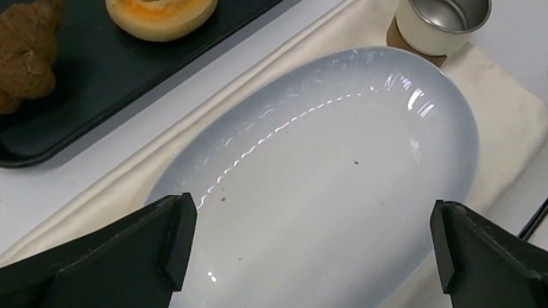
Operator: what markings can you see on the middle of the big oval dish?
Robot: a few small dark specks
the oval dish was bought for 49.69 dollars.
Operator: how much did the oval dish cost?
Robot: 49.69 dollars
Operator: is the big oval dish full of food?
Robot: no, there's no food on it apart from maybe a few tiny specks.
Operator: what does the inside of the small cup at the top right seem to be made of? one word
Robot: metal
